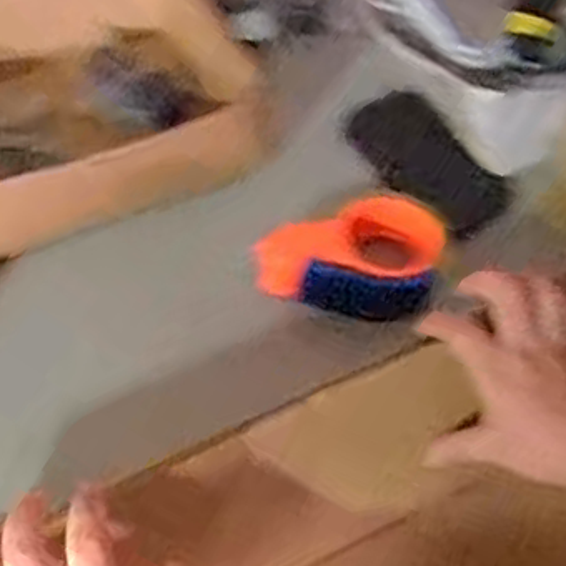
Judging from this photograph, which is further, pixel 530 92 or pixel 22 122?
pixel 22 122

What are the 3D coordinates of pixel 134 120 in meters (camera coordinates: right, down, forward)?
(-0.137, -0.149, 0.893)

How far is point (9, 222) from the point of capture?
0.739 m

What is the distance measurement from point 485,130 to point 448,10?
14.9 centimetres

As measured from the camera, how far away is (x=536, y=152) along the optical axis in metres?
0.866

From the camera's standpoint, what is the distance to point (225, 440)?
1.898 ft

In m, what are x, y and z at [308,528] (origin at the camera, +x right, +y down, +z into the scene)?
(0.016, 0.156, 0.601)

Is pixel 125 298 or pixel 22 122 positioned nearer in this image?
pixel 125 298

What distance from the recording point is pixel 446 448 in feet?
1.957

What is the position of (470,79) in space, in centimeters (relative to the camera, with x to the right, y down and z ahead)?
(16.2, -17.5, 84.4)

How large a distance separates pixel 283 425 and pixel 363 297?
0.212 m

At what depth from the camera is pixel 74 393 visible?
79.7cm

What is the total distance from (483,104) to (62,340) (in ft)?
1.333

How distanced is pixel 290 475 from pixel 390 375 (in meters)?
0.087

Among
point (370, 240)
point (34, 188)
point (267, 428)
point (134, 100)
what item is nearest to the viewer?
point (267, 428)

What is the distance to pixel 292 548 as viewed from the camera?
0.603 meters

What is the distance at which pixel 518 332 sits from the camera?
0.586 meters

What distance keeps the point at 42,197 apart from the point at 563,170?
16.01 inches

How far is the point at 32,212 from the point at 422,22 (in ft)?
1.332

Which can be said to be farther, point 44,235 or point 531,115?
point 531,115

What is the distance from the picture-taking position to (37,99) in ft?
2.933

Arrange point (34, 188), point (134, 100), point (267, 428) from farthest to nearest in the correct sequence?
point (134, 100)
point (34, 188)
point (267, 428)

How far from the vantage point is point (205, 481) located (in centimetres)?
57.6
